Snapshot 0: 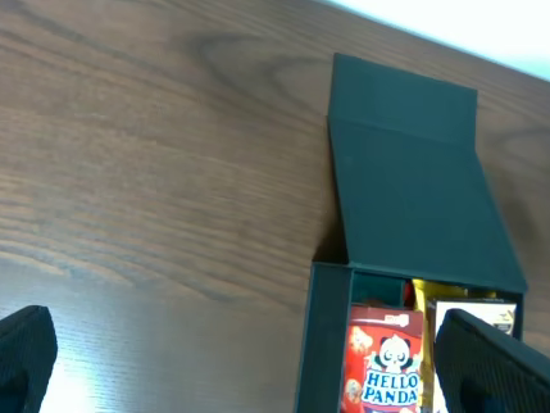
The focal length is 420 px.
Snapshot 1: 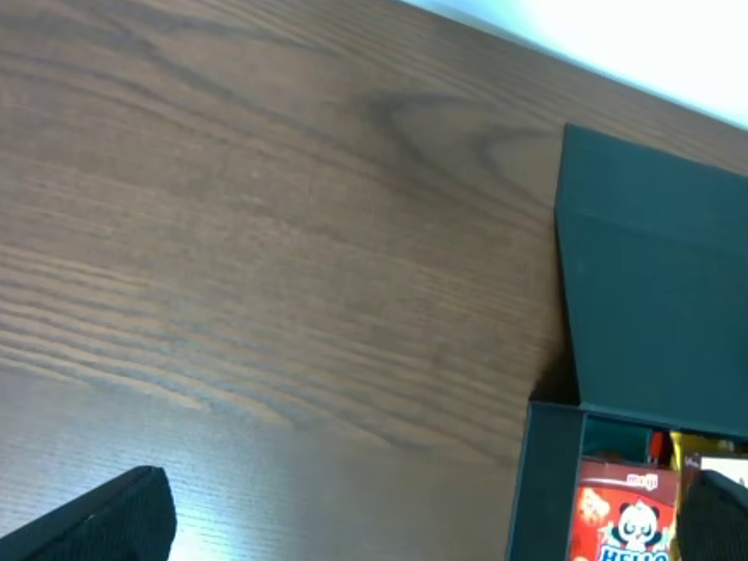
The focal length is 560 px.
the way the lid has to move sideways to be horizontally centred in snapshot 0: left.
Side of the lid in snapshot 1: right.
